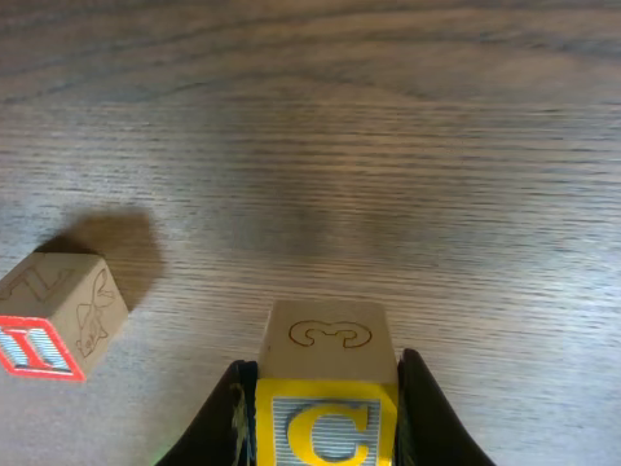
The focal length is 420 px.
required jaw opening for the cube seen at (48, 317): 4.6 centimeters
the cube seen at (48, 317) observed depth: 12.3 centimeters
